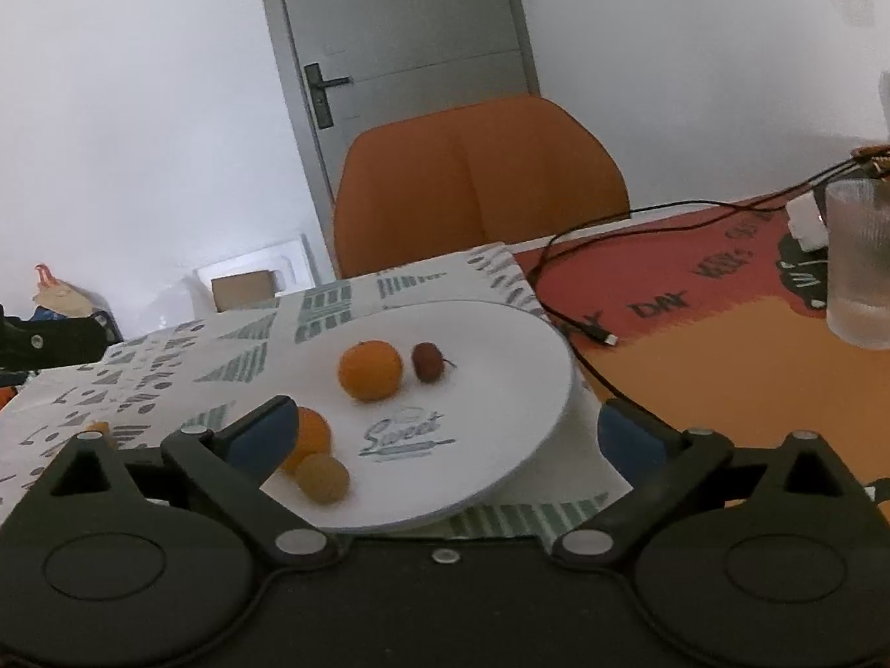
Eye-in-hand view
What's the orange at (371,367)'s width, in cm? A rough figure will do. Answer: 4 cm
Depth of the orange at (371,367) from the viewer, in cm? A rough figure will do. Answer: 31 cm
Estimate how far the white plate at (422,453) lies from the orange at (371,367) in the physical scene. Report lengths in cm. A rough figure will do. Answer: 7 cm
